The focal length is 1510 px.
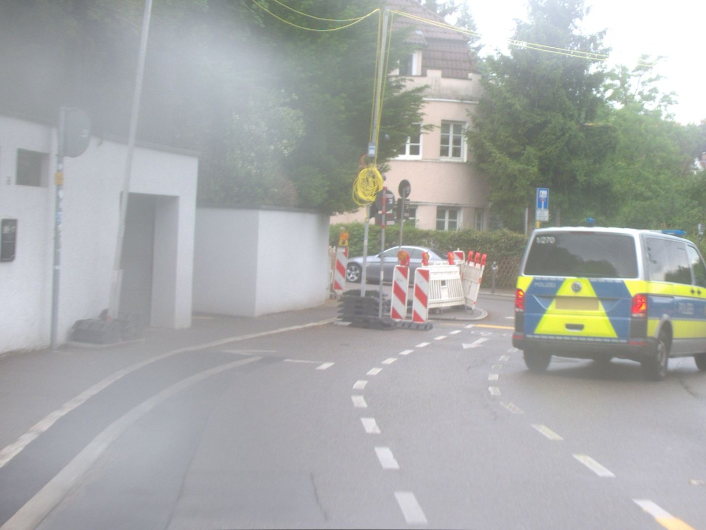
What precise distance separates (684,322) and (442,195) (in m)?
35.8

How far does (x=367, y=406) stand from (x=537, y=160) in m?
39.6

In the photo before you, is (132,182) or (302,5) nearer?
(132,182)

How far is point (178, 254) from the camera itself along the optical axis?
2385 centimetres

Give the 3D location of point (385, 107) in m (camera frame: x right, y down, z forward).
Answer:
(0.71, -3.35, 32.31)

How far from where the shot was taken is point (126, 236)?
21.0m

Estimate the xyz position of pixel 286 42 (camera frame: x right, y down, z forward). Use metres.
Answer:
(-1.35, -4.48, 30.69)

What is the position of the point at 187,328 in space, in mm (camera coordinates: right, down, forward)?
(-2623, 997, 23885)

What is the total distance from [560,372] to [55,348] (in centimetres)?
628

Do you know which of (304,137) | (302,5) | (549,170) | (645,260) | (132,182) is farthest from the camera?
(549,170)

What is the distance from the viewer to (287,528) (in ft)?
27.1

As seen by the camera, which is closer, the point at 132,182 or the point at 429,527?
the point at 429,527

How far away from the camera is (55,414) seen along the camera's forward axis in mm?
12712

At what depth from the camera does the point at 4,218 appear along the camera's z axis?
16660mm

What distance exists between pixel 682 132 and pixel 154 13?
56.5 m

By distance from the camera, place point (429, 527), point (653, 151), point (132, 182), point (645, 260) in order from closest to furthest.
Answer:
point (429, 527) → point (645, 260) → point (132, 182) → point (653, 151)

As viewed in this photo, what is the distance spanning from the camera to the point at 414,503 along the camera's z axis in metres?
9.17

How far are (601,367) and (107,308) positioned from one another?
6.64 m

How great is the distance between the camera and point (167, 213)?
23.8 m

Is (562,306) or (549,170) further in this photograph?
(549,170)

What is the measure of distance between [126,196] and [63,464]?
444 inches

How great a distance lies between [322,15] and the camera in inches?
1262

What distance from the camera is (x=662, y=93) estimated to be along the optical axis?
75.2 metres
